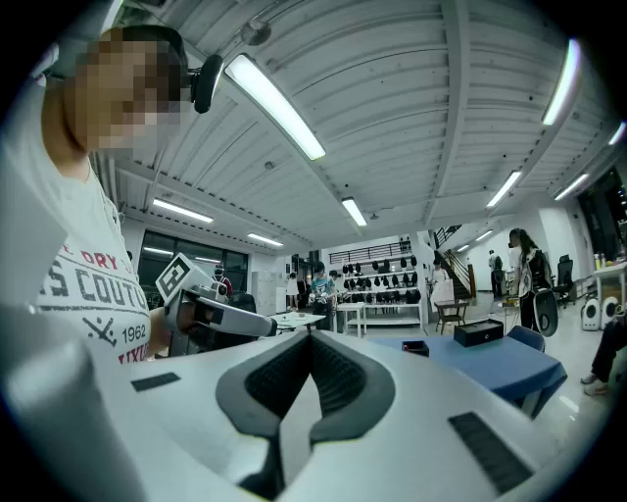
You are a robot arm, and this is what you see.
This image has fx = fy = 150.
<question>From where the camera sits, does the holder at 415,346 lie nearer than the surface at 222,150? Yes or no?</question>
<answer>yes</answer>
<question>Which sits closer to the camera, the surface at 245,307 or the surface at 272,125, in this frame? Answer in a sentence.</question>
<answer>Checking the surface at 245,307 against the surface at 272,125, the one with less depth is the surface at 272,125.</answer>
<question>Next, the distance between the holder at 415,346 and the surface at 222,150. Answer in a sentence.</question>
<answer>The real-world distance between the holder at 415,346 and the surface at 222,150 is approximately 2.50m.</answer>
